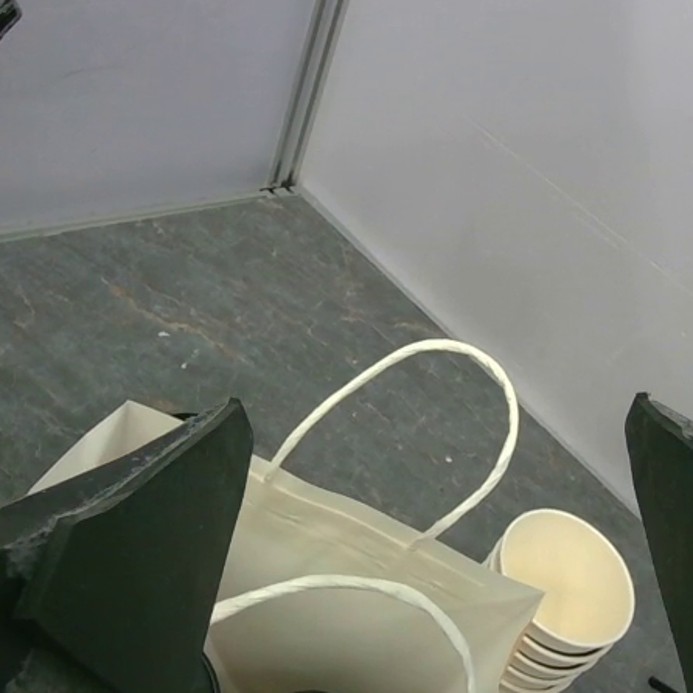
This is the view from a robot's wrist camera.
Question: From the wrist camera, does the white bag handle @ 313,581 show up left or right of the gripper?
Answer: left

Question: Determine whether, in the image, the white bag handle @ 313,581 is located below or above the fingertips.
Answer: below

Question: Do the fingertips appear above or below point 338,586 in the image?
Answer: above

